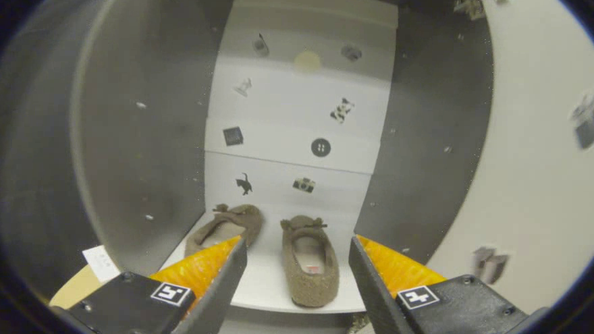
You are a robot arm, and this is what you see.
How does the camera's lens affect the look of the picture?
The wide-angle lens makes straight edges look curved, and the corners are dark.
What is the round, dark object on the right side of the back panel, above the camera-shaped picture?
A button
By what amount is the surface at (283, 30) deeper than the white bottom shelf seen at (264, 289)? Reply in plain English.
The surface at (283, 30) sits 7.8 cm further back.
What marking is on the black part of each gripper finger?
Each has a black-and-white square marker on it.
